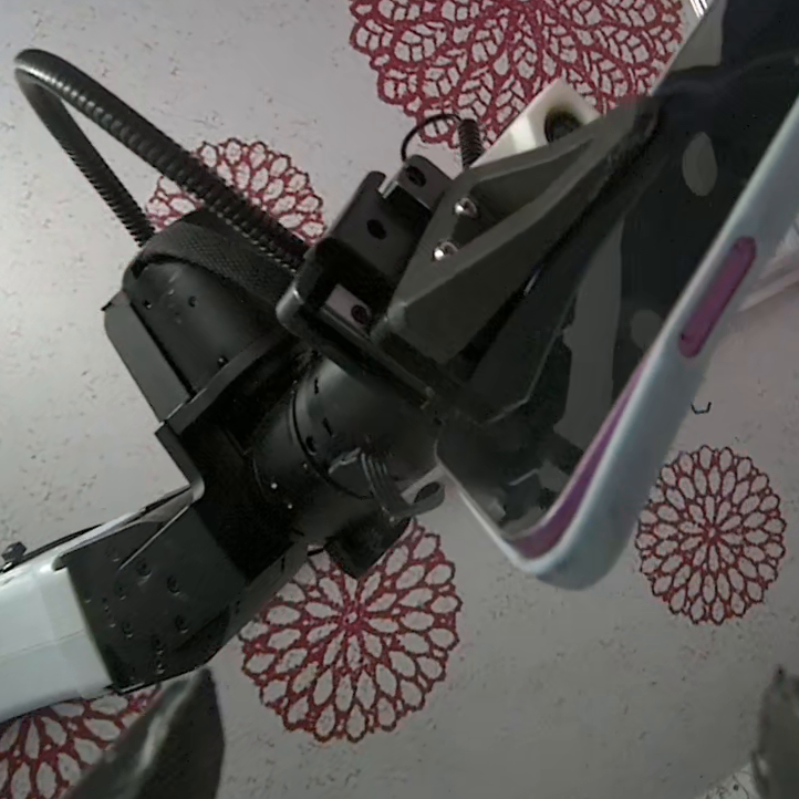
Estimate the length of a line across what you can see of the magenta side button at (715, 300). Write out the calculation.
Physical size: about 2.1 cm
Endpoints: (683, 354), (752, 239)
Apparent size = sqrt((752 - 683)^2 + (354 - 239)^2) = 134 px
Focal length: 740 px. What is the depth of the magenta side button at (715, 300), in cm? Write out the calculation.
Depth = focal length * physical size / apparent size = 740 * 2.1 / 134 = 11.6 cm
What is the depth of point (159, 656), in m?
0.283
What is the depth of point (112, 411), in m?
0.685
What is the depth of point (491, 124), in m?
0.778
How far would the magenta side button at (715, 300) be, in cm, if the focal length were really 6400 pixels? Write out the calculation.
Depth = focal length * physical size / apparent size = 6400 * 2.1 / 134 = 100.3 cm
